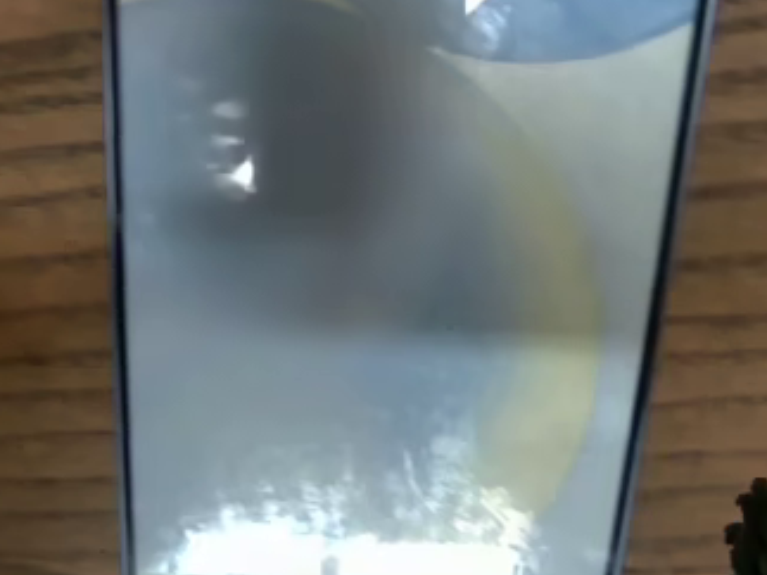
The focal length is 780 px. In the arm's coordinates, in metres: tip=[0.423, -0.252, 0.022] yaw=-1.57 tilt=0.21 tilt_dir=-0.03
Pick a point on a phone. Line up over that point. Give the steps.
Phone: pixel (407, 41)
Spot straight below the gripper: (315, 456)
Gap right in the picture ≈ 0.012 m
Gap up in the picture ≈ 0.059 m
Picture right, in the arm's axes = (cos(yaw), sin(yaw)) = (cos(-1.57), sin(-1.57)) = (0.001, -1.000)
Picture up, in the arm's axes = (-sin(yaw), cos(yaw)) = (1.000, 0.001)
Move = gap right * picture right + gap up * picture up = 0.012 * (0.001, -1.000) + 0.059 * (1.000, 0.001) = (0.059, -0.012) m
Target = tip + move = (0.423, -0.252) + (0.059, -0.012) = (0.482, -0.264) m
Distance to move = sqrt(0.059^2 + (-0.012)^2) = 0.060 m
Lined up to begin with (within 0.02 m)? 0.060 >= 0.02, so no
